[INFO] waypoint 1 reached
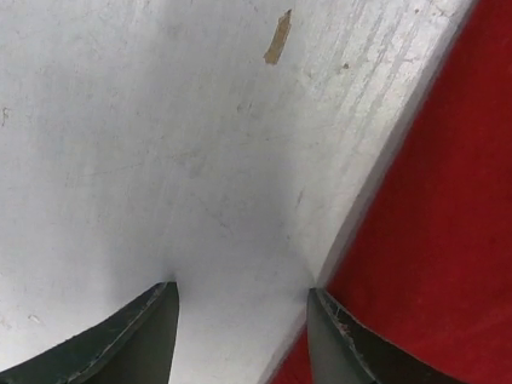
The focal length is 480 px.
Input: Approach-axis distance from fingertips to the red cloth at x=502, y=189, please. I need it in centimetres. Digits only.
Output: 1.2
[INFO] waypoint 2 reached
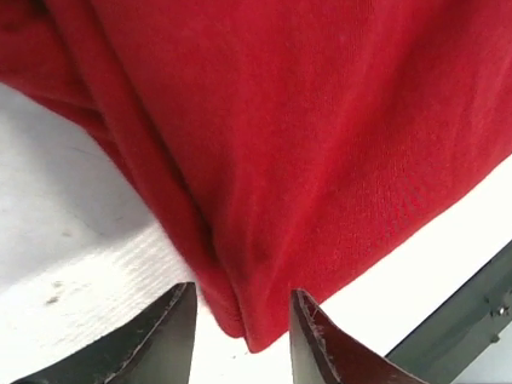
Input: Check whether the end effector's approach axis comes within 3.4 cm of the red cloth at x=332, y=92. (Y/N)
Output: N
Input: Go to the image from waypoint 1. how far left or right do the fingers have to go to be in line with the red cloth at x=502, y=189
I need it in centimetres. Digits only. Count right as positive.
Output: 7.1
